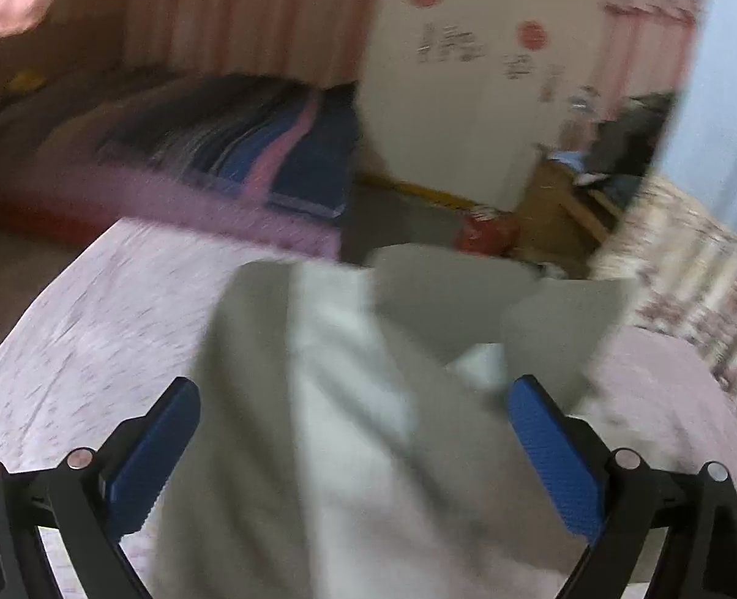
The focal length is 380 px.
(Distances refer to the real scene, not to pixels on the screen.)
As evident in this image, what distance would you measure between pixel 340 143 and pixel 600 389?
55.41 inches

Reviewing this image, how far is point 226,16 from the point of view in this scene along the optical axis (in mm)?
2231

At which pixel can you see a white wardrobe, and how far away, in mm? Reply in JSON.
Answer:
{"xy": [474, 85], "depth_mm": 2139}

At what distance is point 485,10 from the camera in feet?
5.94

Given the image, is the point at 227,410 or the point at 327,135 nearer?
the point at 227,410

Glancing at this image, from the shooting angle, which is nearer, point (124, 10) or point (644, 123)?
point (644, 123)

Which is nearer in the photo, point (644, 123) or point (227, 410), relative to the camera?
point (227, 410)

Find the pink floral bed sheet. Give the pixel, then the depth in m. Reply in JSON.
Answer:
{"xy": [64, 373], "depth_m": 0.240}

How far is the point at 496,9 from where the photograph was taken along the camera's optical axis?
1800mm

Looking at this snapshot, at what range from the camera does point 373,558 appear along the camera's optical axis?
0.654 feet

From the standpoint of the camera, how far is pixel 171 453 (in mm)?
85

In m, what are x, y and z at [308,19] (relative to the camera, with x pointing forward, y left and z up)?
(2.309, 0.441, 2.146)

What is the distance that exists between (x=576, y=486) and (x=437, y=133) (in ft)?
8.52

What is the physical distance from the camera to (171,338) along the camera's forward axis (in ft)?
1.01

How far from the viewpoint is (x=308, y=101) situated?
203.1 cm

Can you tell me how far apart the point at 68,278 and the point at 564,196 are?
189.5 cm

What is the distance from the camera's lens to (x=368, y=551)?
0.664ft

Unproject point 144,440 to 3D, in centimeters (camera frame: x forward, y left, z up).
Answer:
(7.4, 5.2, -3.4)

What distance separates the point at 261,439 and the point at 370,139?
244.9 cm
